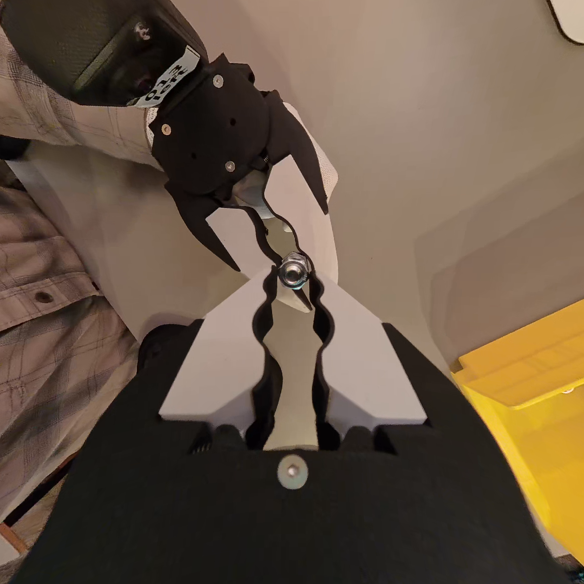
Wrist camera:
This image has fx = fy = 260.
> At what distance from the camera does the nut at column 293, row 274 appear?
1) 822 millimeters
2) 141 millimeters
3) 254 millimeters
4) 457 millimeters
2
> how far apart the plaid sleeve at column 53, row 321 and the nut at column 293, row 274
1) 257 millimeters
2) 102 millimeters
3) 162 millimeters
1
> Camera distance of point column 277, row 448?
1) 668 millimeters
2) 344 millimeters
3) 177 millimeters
2
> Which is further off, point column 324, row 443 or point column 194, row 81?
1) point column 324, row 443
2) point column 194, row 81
1
